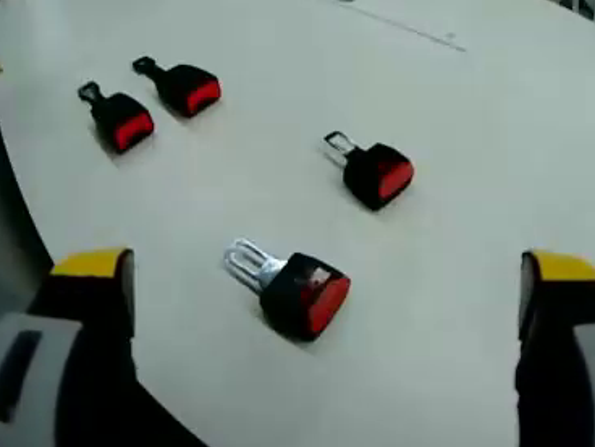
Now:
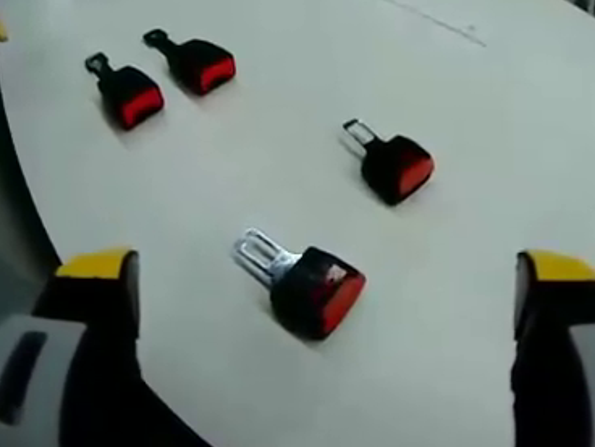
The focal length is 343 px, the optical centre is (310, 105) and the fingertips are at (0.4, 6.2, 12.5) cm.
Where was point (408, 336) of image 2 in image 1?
[396, 335]
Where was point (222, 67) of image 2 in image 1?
[208, 89]
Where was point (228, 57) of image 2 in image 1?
[213, 80]
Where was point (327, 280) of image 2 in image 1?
[311, 283]
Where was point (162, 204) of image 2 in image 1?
[155, 220]
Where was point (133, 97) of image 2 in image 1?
[124, 122]
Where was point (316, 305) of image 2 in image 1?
[302, 308]
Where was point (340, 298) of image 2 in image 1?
[326, 300]
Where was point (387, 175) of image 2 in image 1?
[368, 182]
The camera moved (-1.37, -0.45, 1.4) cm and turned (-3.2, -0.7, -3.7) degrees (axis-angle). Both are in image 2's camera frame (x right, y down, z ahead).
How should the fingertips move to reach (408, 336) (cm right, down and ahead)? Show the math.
In image 1: (396, 335)
Lens distortion: too large to triangulate
Depth by eye ≈ 18.8 cm
Right of the camera ≈ 6.6 cm
Down from the camera ≈ 15.6 cm
From the fingertips = (right, down, depth) − fingertips = (6.6, 15.6, 18.8) − (0.4, 6.2, 12.5) = (6.2, 9.4, 6.3) cm
Between the fingers? no
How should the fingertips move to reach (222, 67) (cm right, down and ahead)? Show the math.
In image 1: (208, 89)
Lens distortion: small
With the camera's turn undone = (208, 89) rotated by (3.2, 0.7, 3.7) degrees = (214, 63)
Parallax in x = 214 − 222 = -8 px, too small to triangulate
Depth by eye ≈ 34.1 cm
Right of the camera ≈ -9.0 cm
Down from the camera ≈ -3.9 cm
From the fingertips = (right, down, depth) − fingertips = (-9.0, -3.9, 34.1) − (0.4, 6.2, 12.5) = (-9.4, -10.1, 21.6) cm
Between the fingers? no
